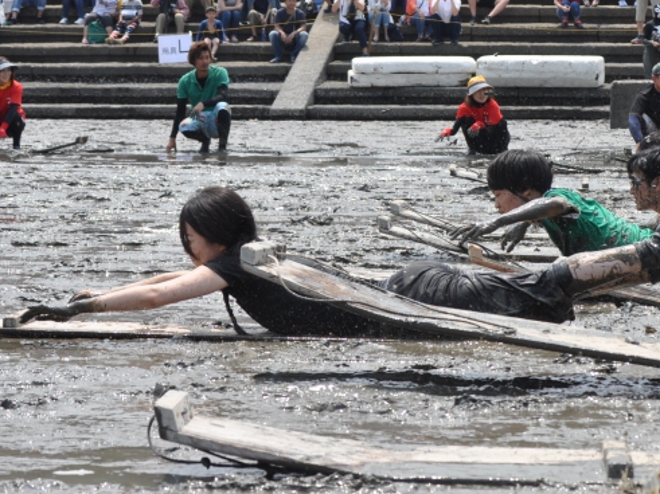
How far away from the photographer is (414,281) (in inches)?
554

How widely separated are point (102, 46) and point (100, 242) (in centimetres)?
2631

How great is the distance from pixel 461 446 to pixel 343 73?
33.7 metres

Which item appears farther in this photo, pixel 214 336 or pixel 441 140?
pixel 441 140

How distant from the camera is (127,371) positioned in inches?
499

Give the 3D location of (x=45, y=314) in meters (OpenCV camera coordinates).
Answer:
(-1.35, 0.32, 13.61)

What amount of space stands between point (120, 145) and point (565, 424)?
24.1 m

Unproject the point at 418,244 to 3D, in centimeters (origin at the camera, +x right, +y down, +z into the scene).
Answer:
(61, -1, 1971)

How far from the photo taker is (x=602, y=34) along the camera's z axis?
4441cm

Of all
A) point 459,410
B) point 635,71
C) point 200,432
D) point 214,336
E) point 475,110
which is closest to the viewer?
point 200,432

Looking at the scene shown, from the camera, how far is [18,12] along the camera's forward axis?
48106 millimetres

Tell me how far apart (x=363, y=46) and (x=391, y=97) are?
131 inches

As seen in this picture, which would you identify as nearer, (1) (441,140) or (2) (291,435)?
(2) (291,435)

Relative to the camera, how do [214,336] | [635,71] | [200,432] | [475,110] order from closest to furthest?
[200,432], [214,336], [475,110], [635,71]

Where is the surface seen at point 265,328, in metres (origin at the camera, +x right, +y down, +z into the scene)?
(-0.31, 0.39, 13.94)

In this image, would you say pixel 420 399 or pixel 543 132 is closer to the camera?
pixel 420 399

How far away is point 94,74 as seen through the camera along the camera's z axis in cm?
4473

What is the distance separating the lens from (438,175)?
91.5ft

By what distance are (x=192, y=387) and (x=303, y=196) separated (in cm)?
1276

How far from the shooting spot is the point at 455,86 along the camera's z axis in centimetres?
4085

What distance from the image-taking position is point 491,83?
4049cm

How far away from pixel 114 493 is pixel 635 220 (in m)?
12.6

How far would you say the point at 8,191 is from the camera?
2536 cm
